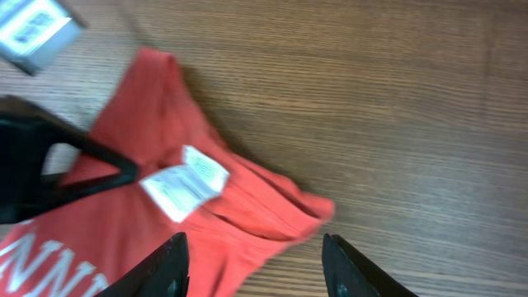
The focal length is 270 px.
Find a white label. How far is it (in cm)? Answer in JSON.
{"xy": [187, 184], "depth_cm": 21.5}
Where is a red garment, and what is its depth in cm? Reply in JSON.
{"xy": [94, 236], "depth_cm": 21.3}
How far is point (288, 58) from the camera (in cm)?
23.2
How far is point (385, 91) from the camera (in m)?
0.225
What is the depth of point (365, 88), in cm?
22.6
